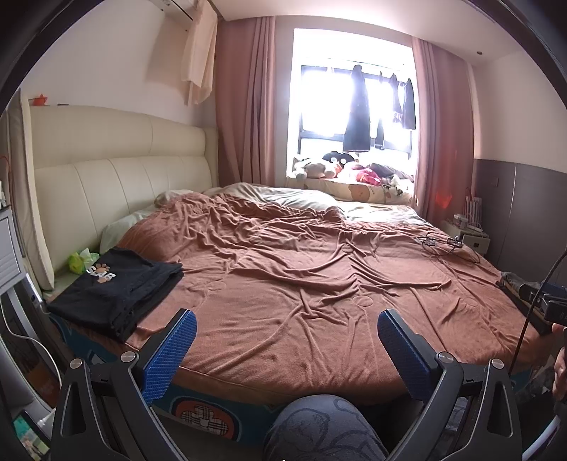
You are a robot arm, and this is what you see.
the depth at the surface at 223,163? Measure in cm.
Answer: It's 183 cm away.
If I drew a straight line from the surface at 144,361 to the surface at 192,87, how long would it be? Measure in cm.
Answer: approx 197 cm
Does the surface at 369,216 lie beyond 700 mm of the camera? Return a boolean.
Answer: true
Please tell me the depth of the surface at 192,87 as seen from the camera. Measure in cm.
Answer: Close to 132 cm.
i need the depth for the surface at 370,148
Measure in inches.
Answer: Its depth is about 82 in.
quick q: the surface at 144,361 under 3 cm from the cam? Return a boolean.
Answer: false
